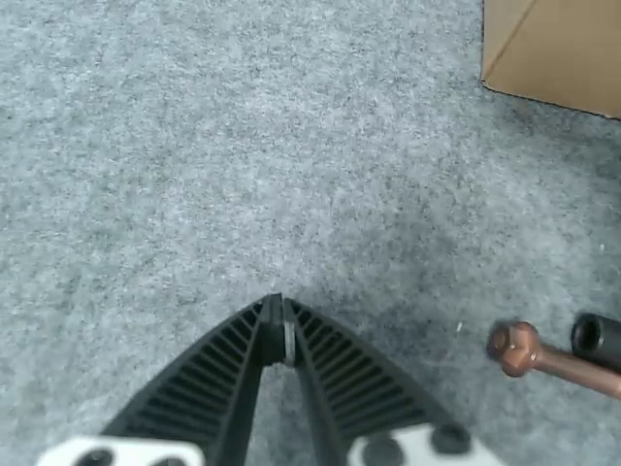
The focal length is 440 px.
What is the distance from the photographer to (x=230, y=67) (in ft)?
0.70

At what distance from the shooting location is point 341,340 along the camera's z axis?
0.11 meters

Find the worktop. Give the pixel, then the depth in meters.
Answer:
(194, 147), 0.193 meters

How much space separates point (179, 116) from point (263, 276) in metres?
0.09

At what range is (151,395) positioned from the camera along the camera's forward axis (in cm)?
8.9

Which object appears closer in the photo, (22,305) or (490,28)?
(22,305)

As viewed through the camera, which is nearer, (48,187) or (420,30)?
(48,187)

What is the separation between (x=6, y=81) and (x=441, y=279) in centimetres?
21.2

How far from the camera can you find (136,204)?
18.0cm

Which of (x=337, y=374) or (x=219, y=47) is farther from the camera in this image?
(x=219, y=47)

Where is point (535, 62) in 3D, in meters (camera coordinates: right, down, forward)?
(0.105, -0.079, 0.204)

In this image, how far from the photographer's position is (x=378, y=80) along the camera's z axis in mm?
220

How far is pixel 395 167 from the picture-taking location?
0.654 feet

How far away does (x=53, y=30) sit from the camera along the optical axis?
8.35 inches

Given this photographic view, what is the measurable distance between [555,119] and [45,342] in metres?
0.25

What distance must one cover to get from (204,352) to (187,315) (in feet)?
0.21

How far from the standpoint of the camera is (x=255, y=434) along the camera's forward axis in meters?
0.15

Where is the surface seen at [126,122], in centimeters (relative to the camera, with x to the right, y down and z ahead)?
(-8.1, -4.9, 19.4)
